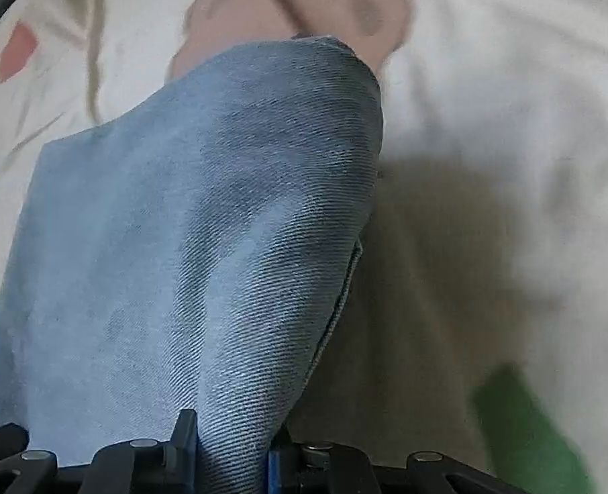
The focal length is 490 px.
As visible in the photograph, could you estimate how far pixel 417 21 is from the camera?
0.249 metres

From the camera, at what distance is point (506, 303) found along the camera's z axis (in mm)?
185

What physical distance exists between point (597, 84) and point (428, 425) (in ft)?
0.543

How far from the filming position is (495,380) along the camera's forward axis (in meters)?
0.177

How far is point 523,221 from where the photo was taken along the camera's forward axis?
19.1 centimetres

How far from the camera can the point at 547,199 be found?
187mm

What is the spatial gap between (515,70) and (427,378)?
0.146 metres

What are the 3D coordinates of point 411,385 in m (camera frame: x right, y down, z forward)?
(0.045, 0.055, 0.194)

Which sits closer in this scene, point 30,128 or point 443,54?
point 443,54

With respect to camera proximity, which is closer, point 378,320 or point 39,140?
point 378,320

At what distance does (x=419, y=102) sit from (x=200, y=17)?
0.677 feet

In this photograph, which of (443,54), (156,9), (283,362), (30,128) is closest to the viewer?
(283,362)

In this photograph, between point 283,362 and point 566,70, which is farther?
point 566,70

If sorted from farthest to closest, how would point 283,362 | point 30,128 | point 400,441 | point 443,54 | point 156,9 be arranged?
point 30,128 > point 156,9 > point 443,54 > point 400,441 > point 283,362

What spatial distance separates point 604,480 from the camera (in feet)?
0.463

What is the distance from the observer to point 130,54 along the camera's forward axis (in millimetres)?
393

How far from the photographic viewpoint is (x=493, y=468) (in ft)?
0.543

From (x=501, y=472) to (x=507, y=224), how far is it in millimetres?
97

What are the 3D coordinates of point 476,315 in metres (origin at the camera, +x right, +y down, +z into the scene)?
(0.069, 0.026, 0.189)

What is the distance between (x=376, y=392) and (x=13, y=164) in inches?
17.57

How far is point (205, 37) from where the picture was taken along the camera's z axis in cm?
33.9

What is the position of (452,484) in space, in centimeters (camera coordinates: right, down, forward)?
(2.8, 4.1, 7.9)

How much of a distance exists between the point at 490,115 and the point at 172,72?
23.8 cm
